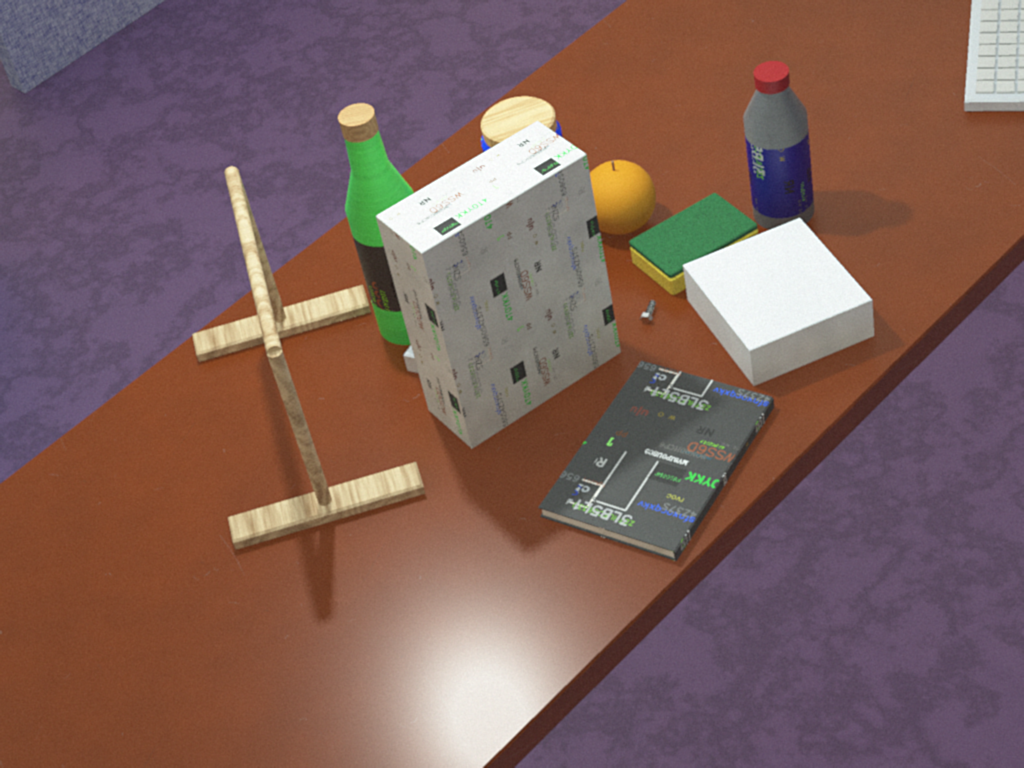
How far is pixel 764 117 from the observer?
5.624ft

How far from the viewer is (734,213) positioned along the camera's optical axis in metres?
1.778

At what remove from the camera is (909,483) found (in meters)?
2.636

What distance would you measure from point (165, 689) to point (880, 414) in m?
1.441

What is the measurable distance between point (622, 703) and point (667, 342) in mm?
860

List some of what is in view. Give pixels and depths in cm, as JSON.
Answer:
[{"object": "book", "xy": [657, 459], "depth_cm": 160.1}, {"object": "sponge", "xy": [689, 239], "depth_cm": 176.3}]

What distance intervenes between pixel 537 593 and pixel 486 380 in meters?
0.191

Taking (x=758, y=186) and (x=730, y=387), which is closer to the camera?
(x=730, y=387)

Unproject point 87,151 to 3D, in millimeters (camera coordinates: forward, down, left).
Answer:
(3488, -405, 740)

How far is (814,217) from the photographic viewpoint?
5.896 feet

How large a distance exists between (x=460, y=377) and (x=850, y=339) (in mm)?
331

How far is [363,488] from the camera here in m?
1.631

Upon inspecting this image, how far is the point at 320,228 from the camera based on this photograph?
10.586ft

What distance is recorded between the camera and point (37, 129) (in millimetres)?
3562

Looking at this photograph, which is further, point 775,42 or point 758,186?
point 775,42

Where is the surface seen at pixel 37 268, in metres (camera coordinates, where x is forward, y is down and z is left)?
(3.273, -0.189, 0.777)

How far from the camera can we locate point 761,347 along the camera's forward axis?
5.354ft
